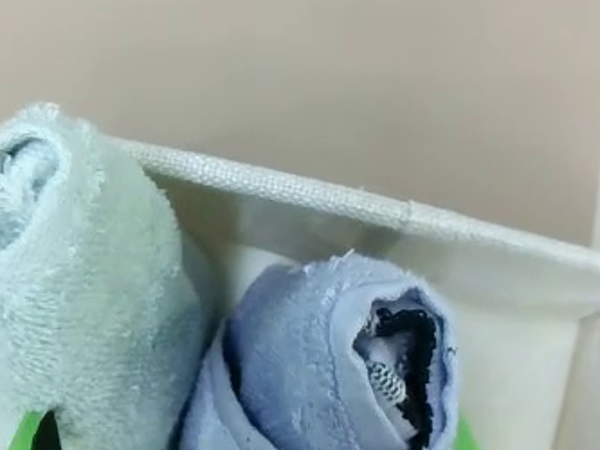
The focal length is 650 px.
**Question:** Tell me the distance between the surface at column 489, row 198 and the surface at column 579, row 54.
**Answer:** 97 mm.

**Question:** Please verify whether the lens is less than 710 mm from the surface at column 0, row 44. Reply YES or NO.
**Answer:** YES.

**Question:** camera to the surface at column 579, row 54 distance pls
**Answer:** 321 mm.

**Question:** Depth of the surface at column 278, row 159 from the viewer?
**Answer:** 307 mm.

**Question:** How far back from the surface at column 60, row 445 is the surface at column 489, row 198 along the optical axis?
**Answer:** 184 mm.

**Question:** So how far away from us is the surface at column 173, row 72 in this picture?
**Answer:** 308 mm.

